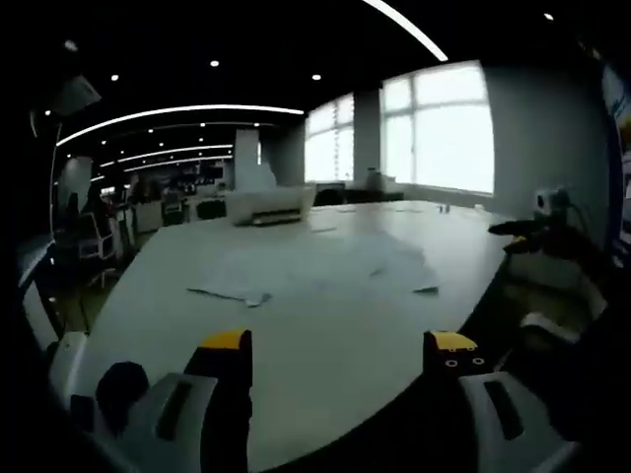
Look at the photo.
line length the white printer at (268, 205) to the scattered papers at (325, 264) (cm):
59.2
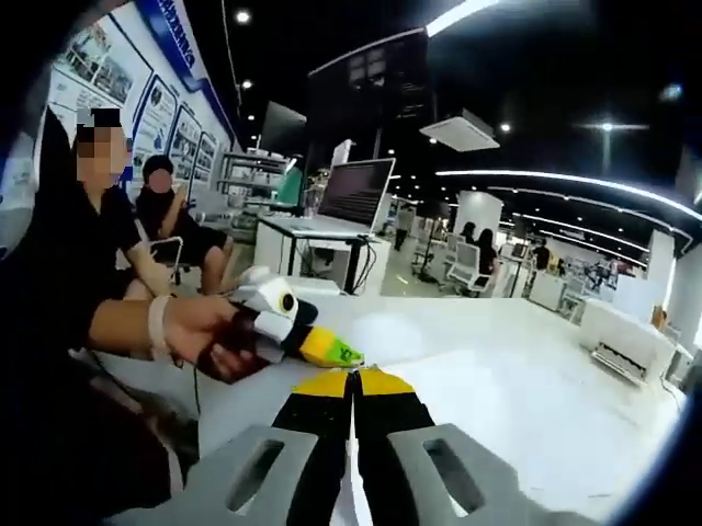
line length the spot at (205, 341) to the spot at (441, 133) (cm):
369.8
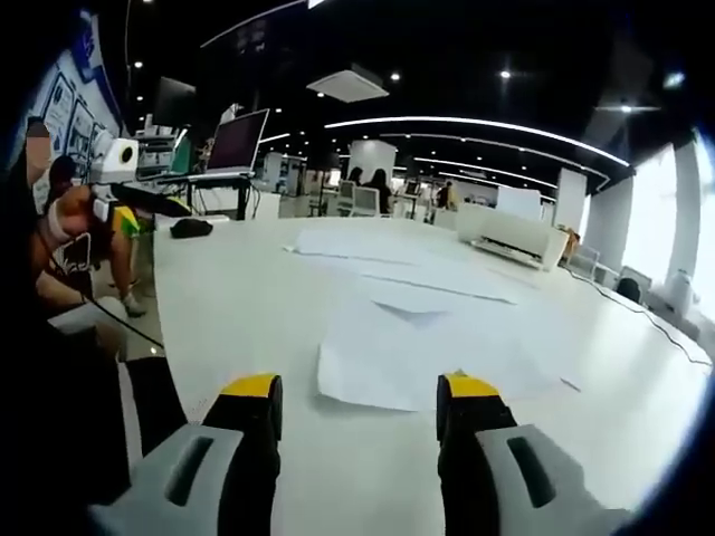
line length the spot at (492, 158) to the white desk at (223, 324) (cm):
620.9
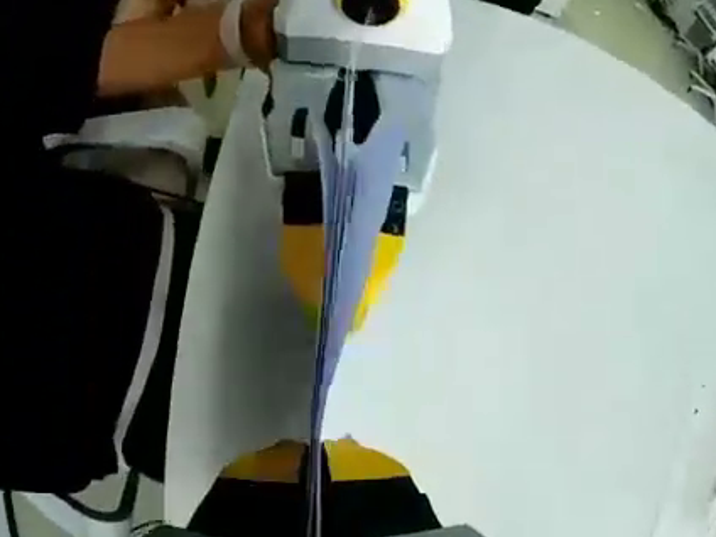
line length the white table at (581, 311) to the spot at (68, 524) (cm):
60.6
